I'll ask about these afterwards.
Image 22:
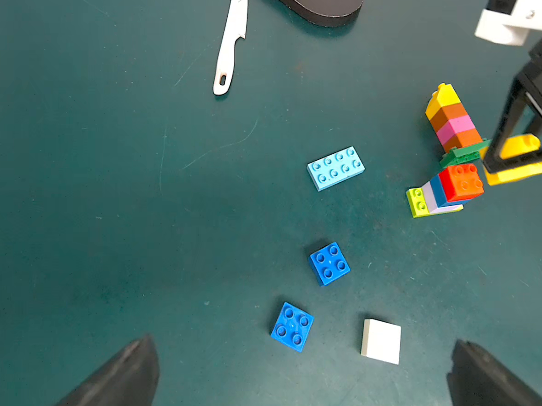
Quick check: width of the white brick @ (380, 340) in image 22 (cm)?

3.7

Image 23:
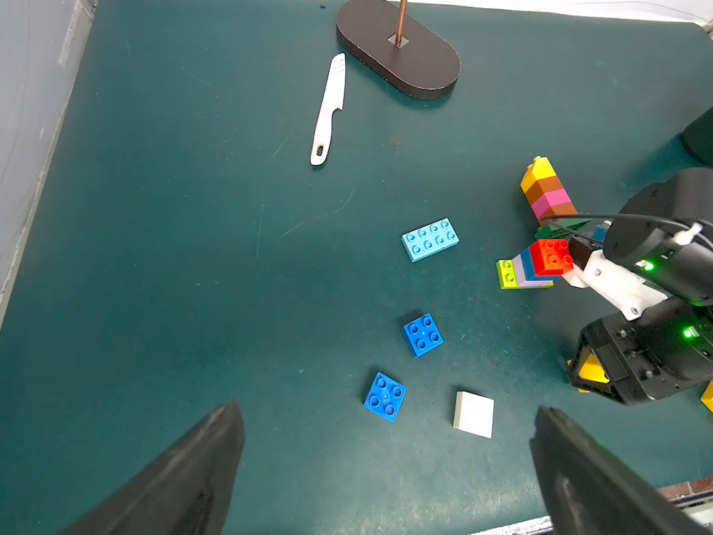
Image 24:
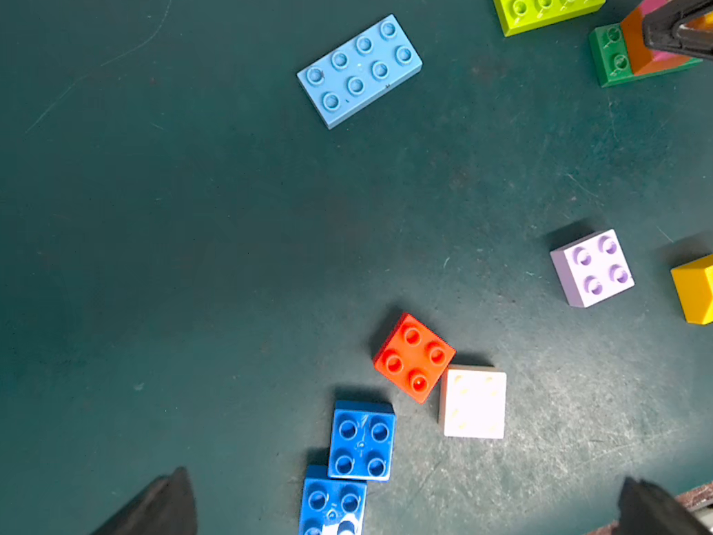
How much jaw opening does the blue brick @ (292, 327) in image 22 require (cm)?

3.2

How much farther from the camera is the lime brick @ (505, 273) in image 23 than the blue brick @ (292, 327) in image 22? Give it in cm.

6.9

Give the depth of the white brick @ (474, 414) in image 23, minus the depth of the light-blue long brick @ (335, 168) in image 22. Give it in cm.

-7.2

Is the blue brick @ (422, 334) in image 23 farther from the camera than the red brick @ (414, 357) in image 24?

Yes

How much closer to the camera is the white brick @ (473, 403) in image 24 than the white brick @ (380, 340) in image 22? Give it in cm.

6.0

